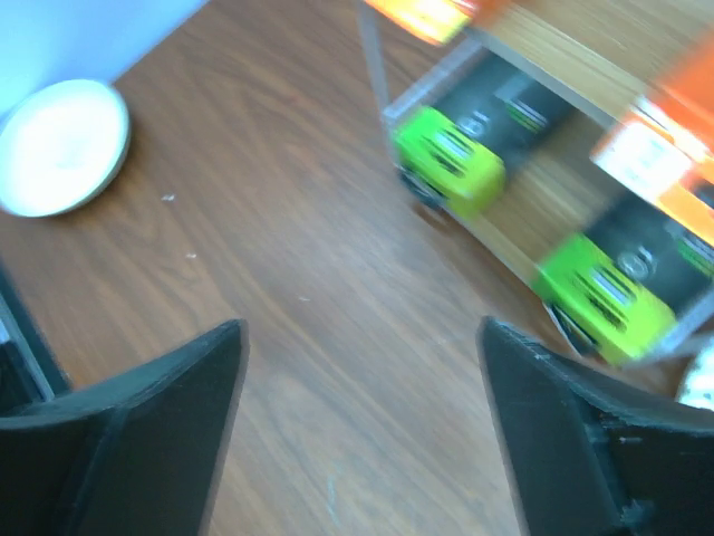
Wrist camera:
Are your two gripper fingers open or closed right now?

Open

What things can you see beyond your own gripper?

Shelf unit, green-and-black boxes, orange boxes, round white object, brown wood-look surface

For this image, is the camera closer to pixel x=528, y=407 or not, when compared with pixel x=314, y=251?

Yes

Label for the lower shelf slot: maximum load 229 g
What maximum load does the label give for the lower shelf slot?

The label gives a maximum load of 229 g.

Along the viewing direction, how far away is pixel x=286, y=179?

Approximately 512mm

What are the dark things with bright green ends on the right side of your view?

Boxes

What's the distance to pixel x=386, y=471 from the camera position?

Approximately 400mm

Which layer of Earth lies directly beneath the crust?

The mantle

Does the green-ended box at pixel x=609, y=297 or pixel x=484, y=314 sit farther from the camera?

Pixel x=484, y=314

